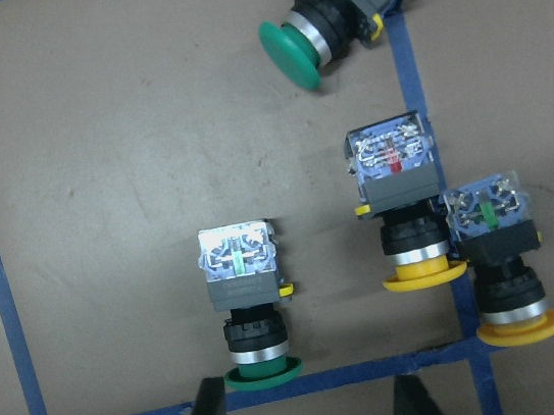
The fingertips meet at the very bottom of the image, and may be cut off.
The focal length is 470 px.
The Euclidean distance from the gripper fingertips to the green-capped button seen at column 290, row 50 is 14 centimeters.
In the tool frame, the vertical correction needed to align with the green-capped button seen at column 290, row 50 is 13 centimeters up.
